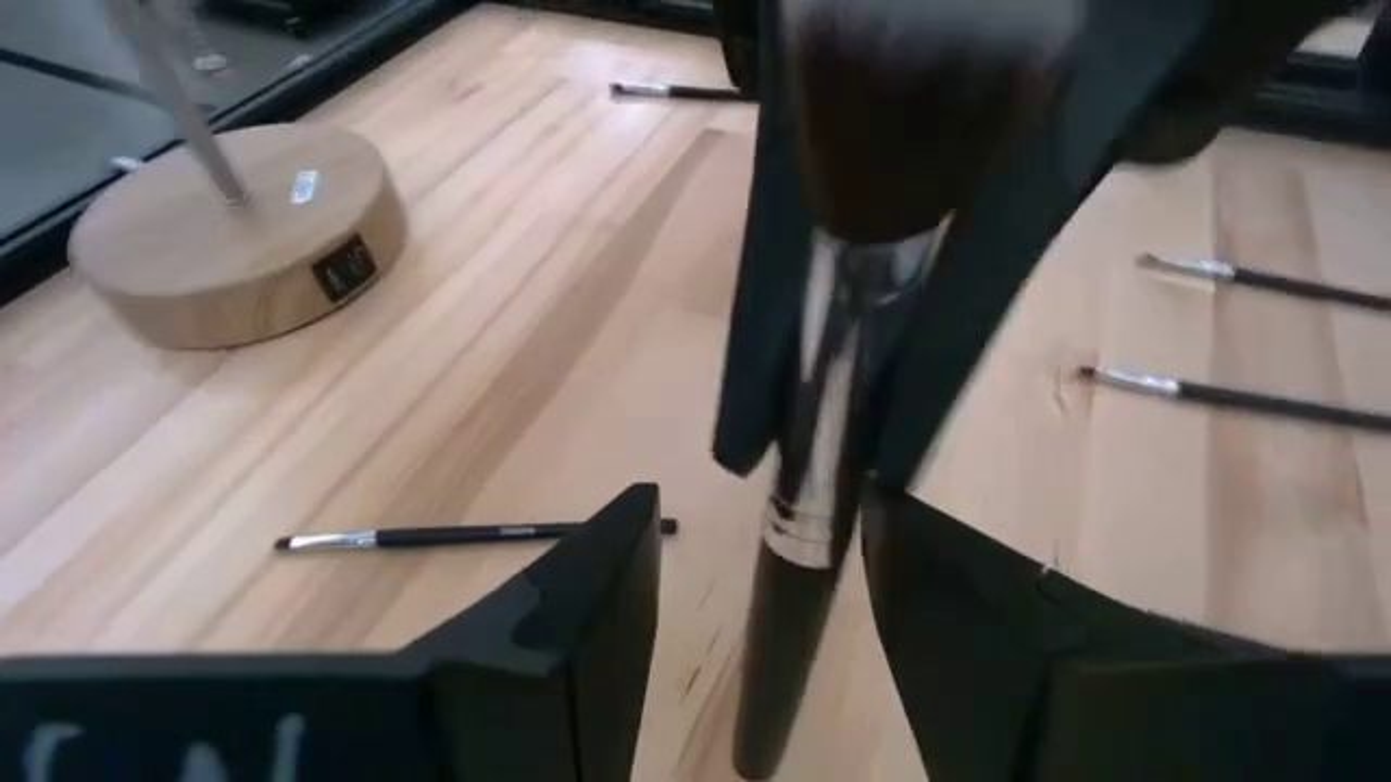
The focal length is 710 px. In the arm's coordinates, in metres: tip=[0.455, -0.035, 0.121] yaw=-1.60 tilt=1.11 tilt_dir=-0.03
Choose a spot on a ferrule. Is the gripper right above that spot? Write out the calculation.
Ferrule: at (837, 359)
Spot straight below the gripper: (766, 519)
Gap right in the picture ≈ 0.005 m
Gap up in the picture ≈ -0.005 m (measured in the arm's xy plane; from this camera angle, the point appears above the landing spot)
Picture right, in the arm's axes = (cos(yaw), sin(yaw)) = (cos(-1.60), sin(-1.60)) = (-0.029, -1.000)
Picture up, in the arm's axes = (-sin(yaw), cos(yaw)) = (1.000, -0.029)
Move = gap right × picture right + gap up × picture up = 0.005 × (-0.029, -1.000) + (-0.005) × (1.000, -0.029) = (-0.005, -0.005) m
New position = tip + move = (0.455, -0.035) + (-0.005, -0.005) = (0.450, -0.040) m
Distance to move = √((-0.005)² + (-0.005)²) = 0.007 m
Lined up (within 0.02 m)? 0.007 < 0.02, so yes
